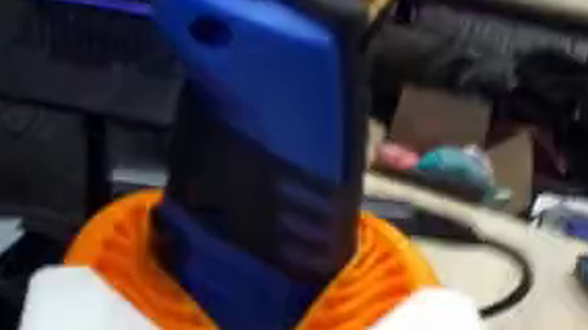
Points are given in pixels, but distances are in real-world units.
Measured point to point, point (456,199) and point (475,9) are 115.5 cm apart.
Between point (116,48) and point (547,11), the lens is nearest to point (116,48).
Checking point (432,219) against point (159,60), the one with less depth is point (432,219).
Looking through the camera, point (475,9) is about 201.3 cm away.
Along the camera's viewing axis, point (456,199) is 98.4 cm out.
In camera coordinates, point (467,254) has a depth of 79.9 cm.
